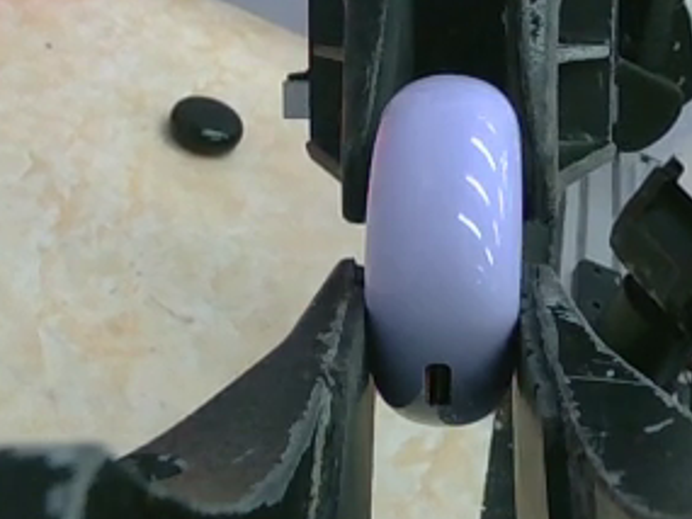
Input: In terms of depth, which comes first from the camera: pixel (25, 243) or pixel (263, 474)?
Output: pixel (263, 474)
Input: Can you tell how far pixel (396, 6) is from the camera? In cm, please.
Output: 16.3 cm
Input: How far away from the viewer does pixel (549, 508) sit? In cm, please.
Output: 8.3 cm
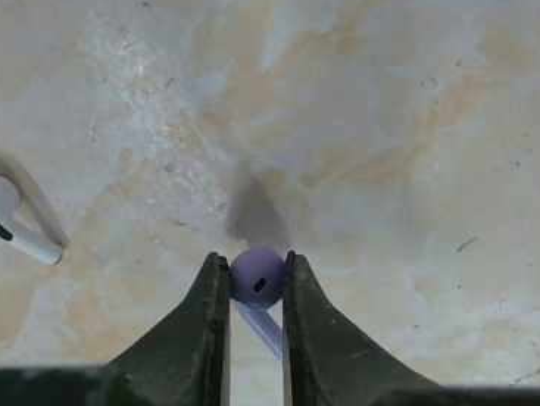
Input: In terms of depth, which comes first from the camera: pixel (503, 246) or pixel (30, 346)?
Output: pixel (503, 246)
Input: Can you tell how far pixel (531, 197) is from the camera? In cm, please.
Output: 14.2 cm
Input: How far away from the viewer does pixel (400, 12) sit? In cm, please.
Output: 12.3 cm
